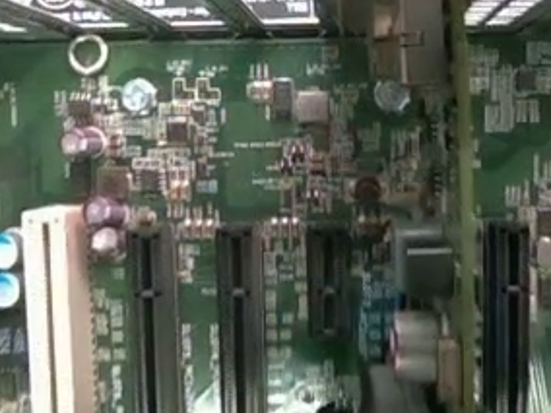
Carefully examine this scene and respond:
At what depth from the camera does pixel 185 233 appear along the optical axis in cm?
18.2

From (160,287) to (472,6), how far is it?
9.5 cm

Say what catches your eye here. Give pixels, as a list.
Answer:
- thin flat gpu card [454,301]

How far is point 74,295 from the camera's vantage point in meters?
0.178

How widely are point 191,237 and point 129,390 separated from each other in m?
0.039

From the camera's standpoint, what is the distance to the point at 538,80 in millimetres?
169

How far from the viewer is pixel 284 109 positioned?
176 mm

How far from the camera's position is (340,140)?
0.577ft

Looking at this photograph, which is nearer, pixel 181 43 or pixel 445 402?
pixel 445 402

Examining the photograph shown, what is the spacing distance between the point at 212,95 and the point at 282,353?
62 mm

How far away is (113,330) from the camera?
18.4cm

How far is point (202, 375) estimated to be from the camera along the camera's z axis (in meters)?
0.184

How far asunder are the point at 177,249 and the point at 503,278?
0.247 feet

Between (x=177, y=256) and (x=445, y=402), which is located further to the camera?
(x=177, y=256)

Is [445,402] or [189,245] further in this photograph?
[189,245]

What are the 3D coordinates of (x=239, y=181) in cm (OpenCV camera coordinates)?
(-0.8, -0.6, 17.9)

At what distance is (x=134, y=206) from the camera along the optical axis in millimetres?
182

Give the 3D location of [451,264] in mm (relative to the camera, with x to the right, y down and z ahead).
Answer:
(27, 9, 115)
